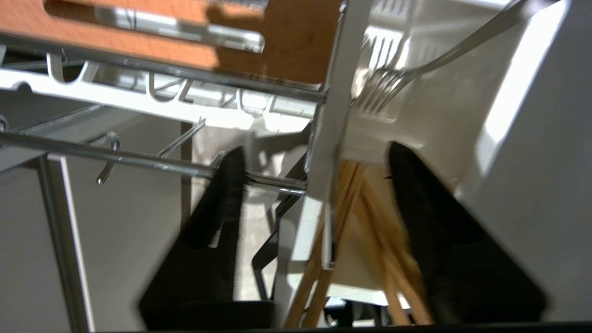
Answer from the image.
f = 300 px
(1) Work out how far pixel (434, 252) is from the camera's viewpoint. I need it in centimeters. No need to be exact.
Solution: 9 centimeters
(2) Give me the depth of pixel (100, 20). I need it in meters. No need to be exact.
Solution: 0.15 meters
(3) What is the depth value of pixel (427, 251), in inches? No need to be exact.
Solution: 4 inches
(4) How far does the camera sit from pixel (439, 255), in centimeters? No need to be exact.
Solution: 8 centimeters
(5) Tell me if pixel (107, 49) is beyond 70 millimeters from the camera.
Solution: yes
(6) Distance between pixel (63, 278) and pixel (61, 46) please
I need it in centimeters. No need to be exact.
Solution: 31 centimeters
